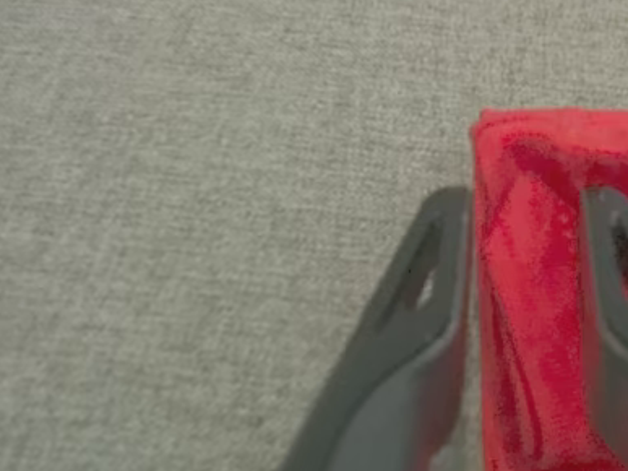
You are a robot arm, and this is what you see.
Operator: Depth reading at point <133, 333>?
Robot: about 13.0 cm
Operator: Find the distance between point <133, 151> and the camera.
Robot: about 15.0 cm
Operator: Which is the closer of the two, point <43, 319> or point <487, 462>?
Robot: point <487, 462>
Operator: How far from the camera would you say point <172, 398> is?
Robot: about 12.3 cm
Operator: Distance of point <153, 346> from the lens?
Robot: about 12.8 cm
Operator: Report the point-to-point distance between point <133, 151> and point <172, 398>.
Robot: about 4.8 cm
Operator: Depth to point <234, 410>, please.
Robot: about 12.1 cm
